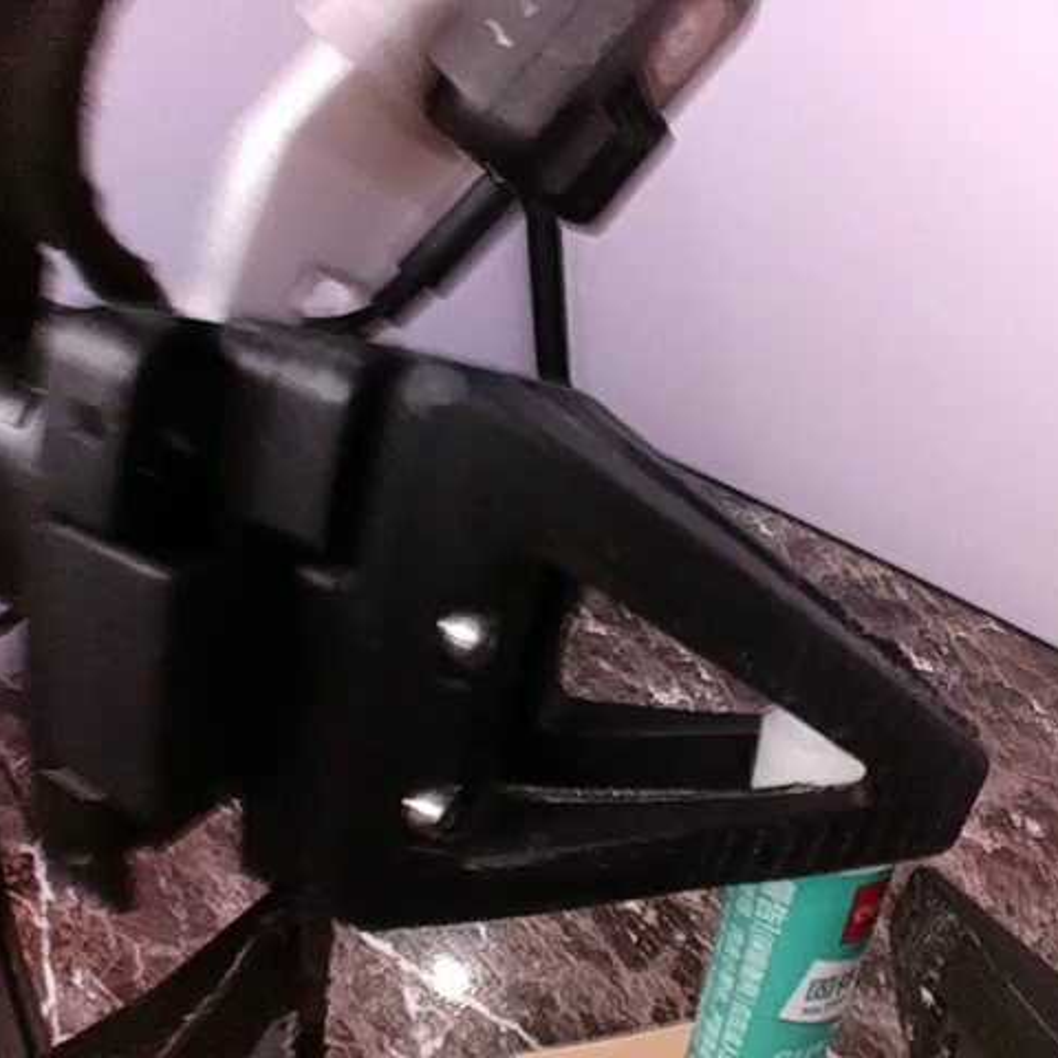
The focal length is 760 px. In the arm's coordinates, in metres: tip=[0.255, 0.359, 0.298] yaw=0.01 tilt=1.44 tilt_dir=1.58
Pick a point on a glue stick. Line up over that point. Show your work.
Glue stick: at (785, 979)
Spot straight below the gripper: (612, 914)
Offset right in the picture ≈ 0.024 m
Offset up in the picture ≈ -0.007 m
Picture right, in the arm's axes = (cos(yaw), sin(yaw)) = (cos(0.01), sin(0.01)) = (1.000, 0.010)
Picture up, in the arm's axes = (-sin(yaw), cos(yaw)) = (-0.010, 1.000)
Move = offset right × picture right + offset up × picture up = 0.024 × (1.000, 0.010) + (-0.007) × (-0.010, 1.000) = (0.024, -0.007) m
Goal = tip + move = (0.255, 0.359) + (0.024, -0.007) = (0.279, 0.352) m
Distance to move = √(0.024² + (-0.007)²) = 0.025 m
Lined up to begin with (within 0.02 m)? 0.025 ≥ 0.02, so no
